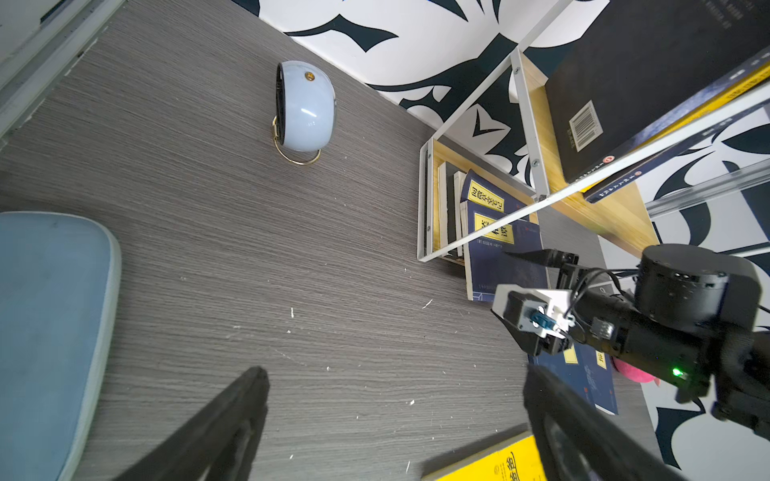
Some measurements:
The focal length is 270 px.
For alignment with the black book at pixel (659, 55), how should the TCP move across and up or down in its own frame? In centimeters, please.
Right: 21.2 cm and up: 10.8 cm.
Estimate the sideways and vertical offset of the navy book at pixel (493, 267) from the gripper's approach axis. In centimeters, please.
Right: 14.1 cm and down: 12.4 cm.
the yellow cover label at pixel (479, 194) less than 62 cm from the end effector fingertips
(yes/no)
Yes.
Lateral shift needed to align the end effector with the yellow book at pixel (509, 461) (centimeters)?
Right: 15.4 cm.
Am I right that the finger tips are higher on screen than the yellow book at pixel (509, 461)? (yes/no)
Yes.
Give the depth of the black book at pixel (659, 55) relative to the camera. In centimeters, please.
21.1 cm.
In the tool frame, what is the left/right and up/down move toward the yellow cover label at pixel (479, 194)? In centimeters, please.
Right: 13.4 cm and down: 5.0 cm.
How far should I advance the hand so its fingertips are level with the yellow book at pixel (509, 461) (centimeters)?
12.6 cm.
